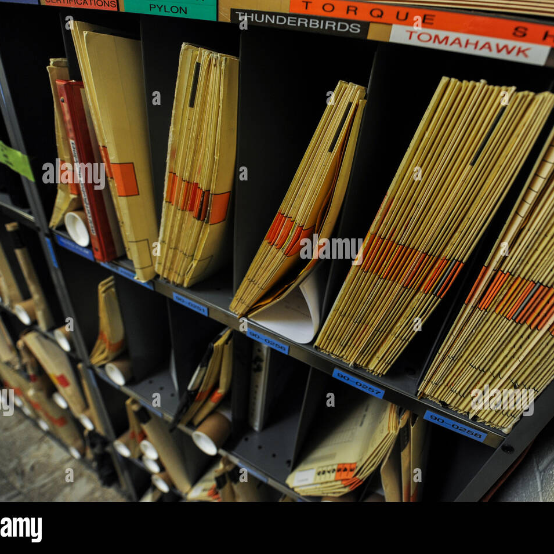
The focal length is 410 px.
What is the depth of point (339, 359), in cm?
53.8
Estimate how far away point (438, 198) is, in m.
0.403
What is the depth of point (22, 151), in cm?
64.7
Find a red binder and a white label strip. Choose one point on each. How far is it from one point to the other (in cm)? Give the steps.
Red binder: at (87, 189), depth ~ 59.8 cm
White label strip: at (471, 44), depth ~ 34.8 cm
Offset across the image ~ 47.6 cm
Depth offset = 59.8 - 34.8 = 25.0 cm
Total distance = sqrt(offset across the image**2 + depth offset**2) = sqrt(47.6**2 + 25.0**2) = 53.8 cm
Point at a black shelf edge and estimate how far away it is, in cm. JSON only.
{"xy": [299, 350], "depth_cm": 55.0}
